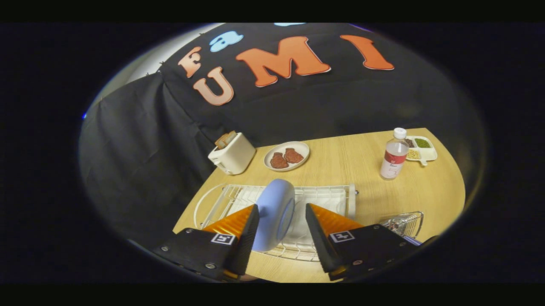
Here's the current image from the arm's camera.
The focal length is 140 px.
far object the spot at pixel (336, 155) vs the dish rack at pixel (323, 199) ... spot at pixel (336, 155)
distance camera to the spot at pixel (294, 174) (meters) ... 0.48
the worktop at pixel (340, 170) camera depth (meters) ... 0.41
the spot at pixel (294, 174) to the spot at pixel (336, 155) dist (meters) ... 0.17
which nearer the spot at pixel (268, 135) or the spot at pixel (362, 147) ... spot at pixel (362, 147)
the spot at pixel (277, 168) depth (from camera) (meters) ... 0.52
measured depth of the spot at pixel (297, 62) (meters) ... 0.38
the worktop at pixel (340, 170) distance from the dish rack at pixel (323, 199) (meters) ... 0.14
